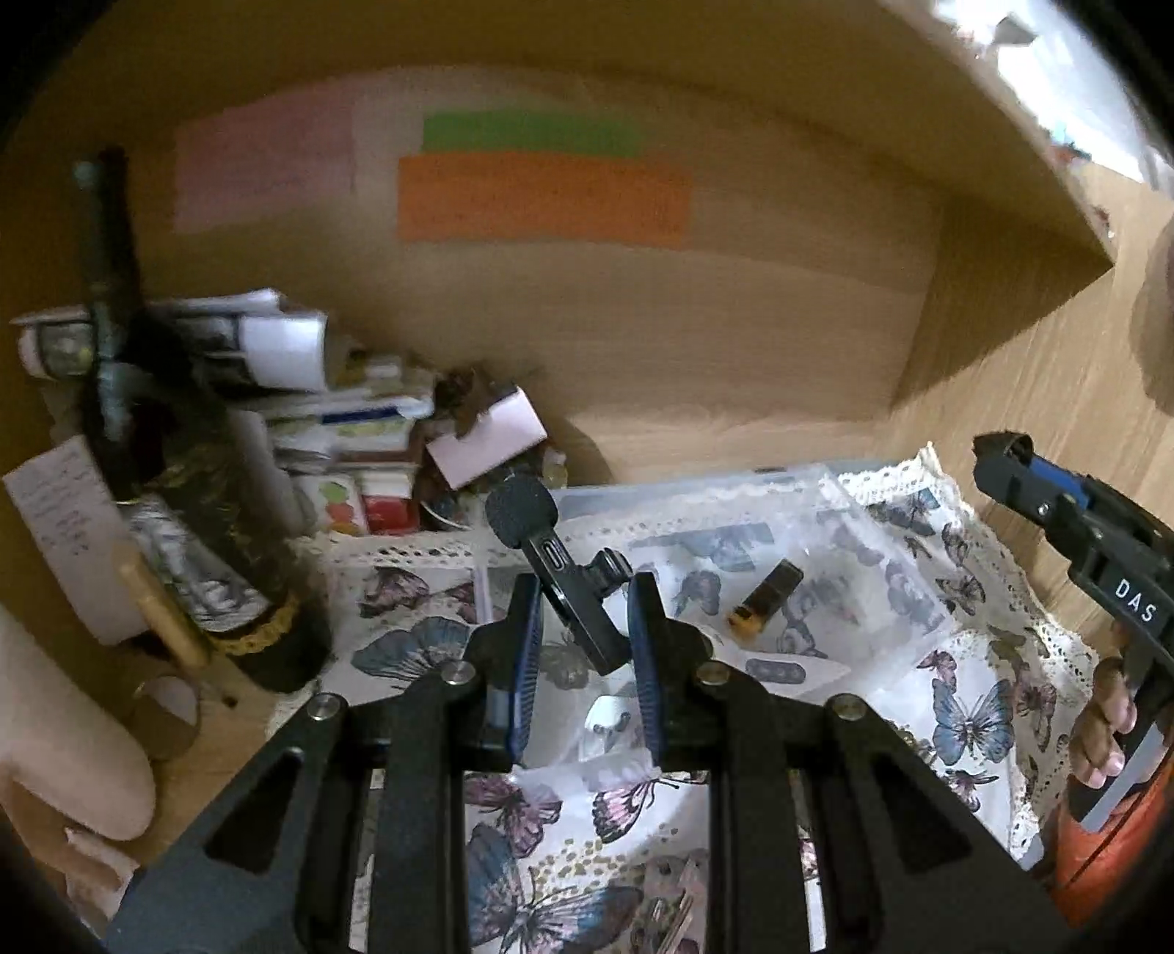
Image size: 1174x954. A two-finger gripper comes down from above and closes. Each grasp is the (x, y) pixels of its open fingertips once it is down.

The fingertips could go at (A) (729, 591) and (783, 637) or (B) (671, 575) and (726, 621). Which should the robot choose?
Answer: A

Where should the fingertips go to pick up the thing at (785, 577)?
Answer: [[743, 584], [790, 619]]

